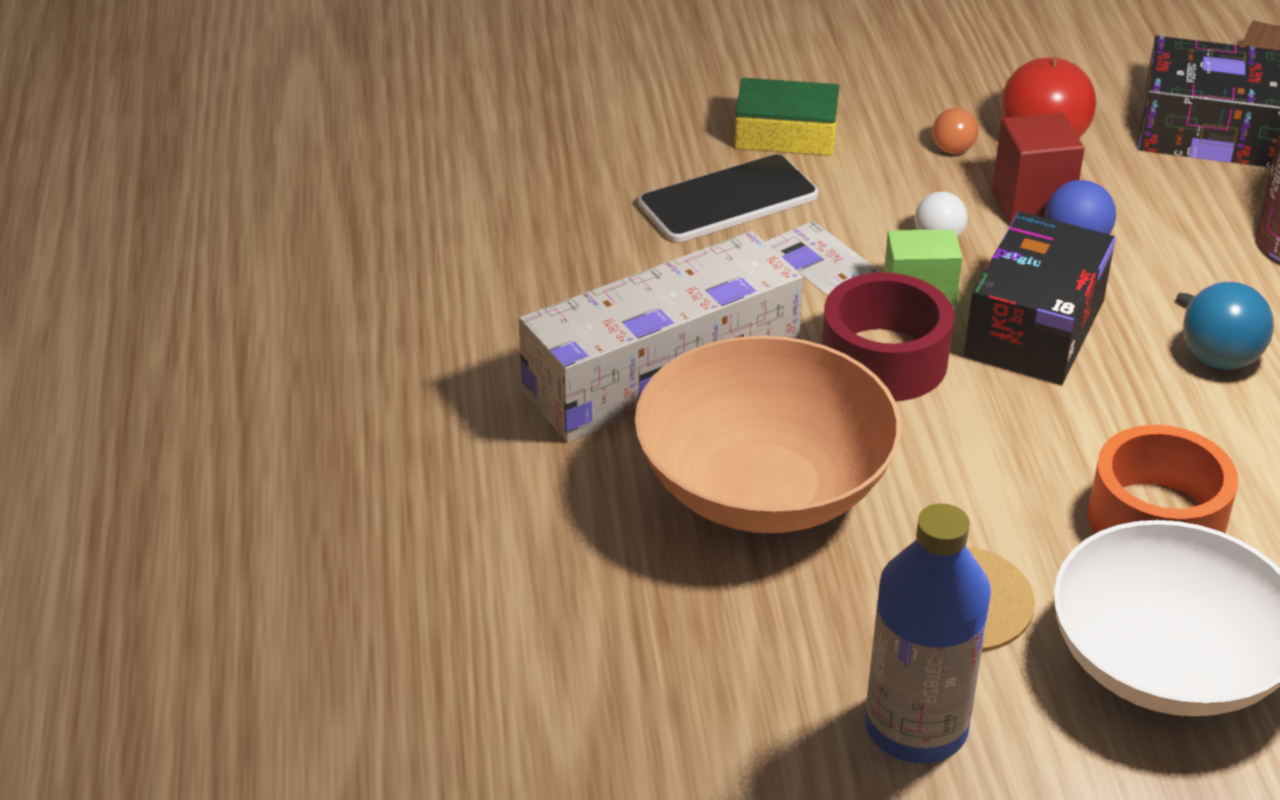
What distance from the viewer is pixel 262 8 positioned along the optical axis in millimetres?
1990

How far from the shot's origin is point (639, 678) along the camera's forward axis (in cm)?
134.3

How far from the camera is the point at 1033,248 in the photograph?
1.589m

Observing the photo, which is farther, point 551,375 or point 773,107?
point 773,107

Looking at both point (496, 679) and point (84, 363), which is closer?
point (496, 679)

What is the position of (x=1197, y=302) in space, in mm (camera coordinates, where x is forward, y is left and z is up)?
(1556, -419, 73)

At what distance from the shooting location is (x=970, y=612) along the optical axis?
1.213 metres

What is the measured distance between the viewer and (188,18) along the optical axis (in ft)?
6.482

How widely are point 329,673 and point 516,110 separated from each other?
0.676m

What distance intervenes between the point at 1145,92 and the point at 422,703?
91.5 cm

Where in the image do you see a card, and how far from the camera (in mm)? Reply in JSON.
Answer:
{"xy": [819, 256], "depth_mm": 1688}

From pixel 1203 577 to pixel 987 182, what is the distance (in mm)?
495

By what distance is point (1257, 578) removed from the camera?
1.367m

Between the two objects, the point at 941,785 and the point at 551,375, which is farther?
the point at 551,375

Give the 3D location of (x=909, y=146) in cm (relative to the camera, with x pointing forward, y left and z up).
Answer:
(181.1, -23.6, 22.2)

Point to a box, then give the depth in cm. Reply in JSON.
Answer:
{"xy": [1039, 297], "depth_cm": 154.2}

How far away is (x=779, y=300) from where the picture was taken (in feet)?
5.094

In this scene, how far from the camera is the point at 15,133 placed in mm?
1826

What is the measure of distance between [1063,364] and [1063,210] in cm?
16.9
